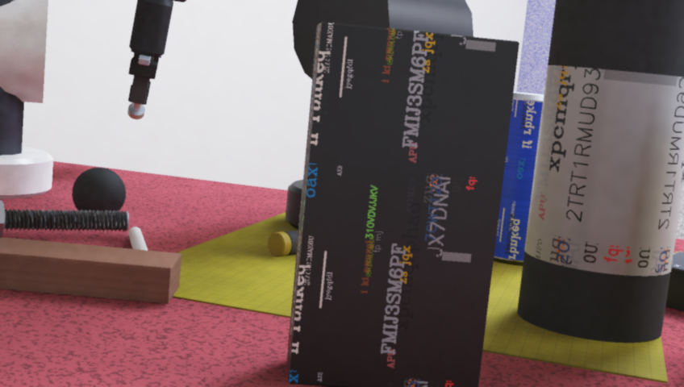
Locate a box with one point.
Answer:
[399,206]

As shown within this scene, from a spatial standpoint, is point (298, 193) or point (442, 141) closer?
point (442, 141)

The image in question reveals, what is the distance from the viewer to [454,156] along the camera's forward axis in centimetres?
42.6

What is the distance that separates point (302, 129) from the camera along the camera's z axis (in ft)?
14.264

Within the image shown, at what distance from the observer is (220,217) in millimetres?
849

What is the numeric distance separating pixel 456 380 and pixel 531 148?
13.12 inches

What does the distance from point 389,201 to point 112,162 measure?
11.895 feet

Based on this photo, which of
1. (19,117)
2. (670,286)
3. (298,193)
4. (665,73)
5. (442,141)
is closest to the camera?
(442,141)

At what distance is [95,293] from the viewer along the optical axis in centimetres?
54.3

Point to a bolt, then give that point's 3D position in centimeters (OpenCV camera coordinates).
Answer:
(62, 219), at (-20.2, 1.9, 69.5)

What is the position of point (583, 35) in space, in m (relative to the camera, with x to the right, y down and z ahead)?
(0.137, -0.090, 0.545)

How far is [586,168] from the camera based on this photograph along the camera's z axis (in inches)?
21.56

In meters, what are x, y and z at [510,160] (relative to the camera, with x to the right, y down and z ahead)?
(0.130, -0.025, 0.744)

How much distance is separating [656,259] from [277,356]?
9.20 inches

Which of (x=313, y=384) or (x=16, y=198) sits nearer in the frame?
(x=313, y=384)

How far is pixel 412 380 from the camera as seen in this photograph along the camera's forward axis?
0.439 metres

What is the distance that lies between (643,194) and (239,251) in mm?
299

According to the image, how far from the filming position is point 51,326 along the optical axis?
0.486 metres

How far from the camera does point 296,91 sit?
4.301m
